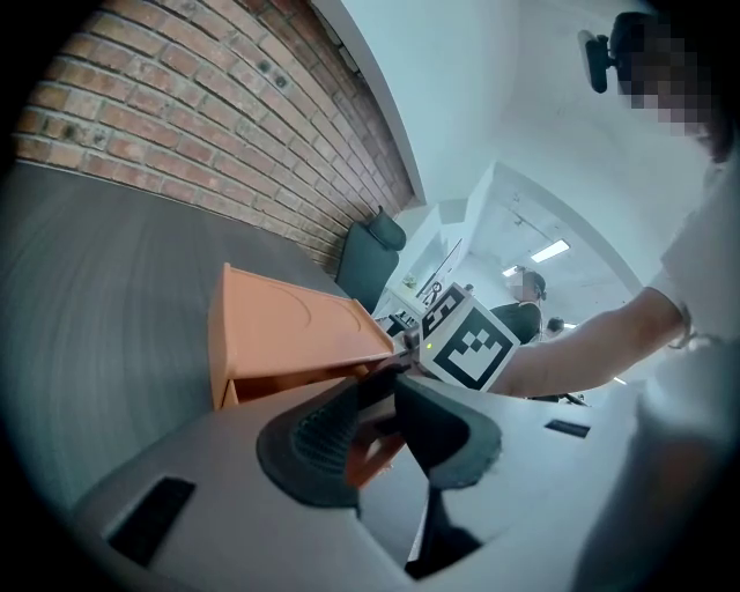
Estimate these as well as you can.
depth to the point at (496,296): 177.6 inches.
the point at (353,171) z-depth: 27.5 inches.
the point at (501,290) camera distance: 176.0 inches.
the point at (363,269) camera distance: 37.5 inches.
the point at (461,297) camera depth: 5.2 inches.
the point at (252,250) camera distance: 16.1 inches.
